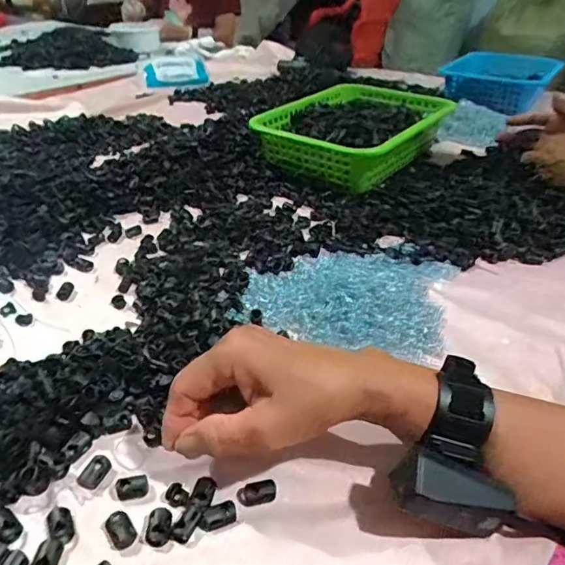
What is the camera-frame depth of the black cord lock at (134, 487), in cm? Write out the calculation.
Opposite edges: (115, 490), (148, 484)
Actual size parallel to the image plane ~ 2.2 cm
Size in pixels = sqrt((148 - 115)**2 + (490 - 484)**2) = 34 px
Focal length ~ 500 px
Depth = focal length * actual size / size in pixels = 500 * 2.2 / 34 = 32.4 cm
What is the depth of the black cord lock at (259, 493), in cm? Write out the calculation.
Opposite edges: (237, 498), (276, 488)
Actual size parallel to the image plane ~ 2.7 cm
Size in pixels = sqrt((276 - 237)**2 + (498 - 488)**2) = 40 px
Depth = focal length * actual size / size in pixels = 500 * 2.7 / 40 = 33.8 cm
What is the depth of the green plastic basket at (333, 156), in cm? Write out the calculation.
Opposite edges: (250, 119), (426, 150)
Actual size parallel to the image plane ~ 28.2 cm
Size in pixels = sqrt((426 - 250)**2 + (150 - 119)**2) = 179 px
Depth = focal length * actual size / size in pixels = 500 * 28.2 / 179 = 78.8 cm
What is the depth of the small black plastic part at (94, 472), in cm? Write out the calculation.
Opposite edges: (106, 456), (83, 487)
Actual size parallel to the image plane ~ 2.6 cm
Size in pixels = sqrt((106 - 83)**2 + (487 - 456)**2) = 39 px
Depth = focal length * actual size / size in pixels = 500 * 2.6 / 39 = 33.3 cm
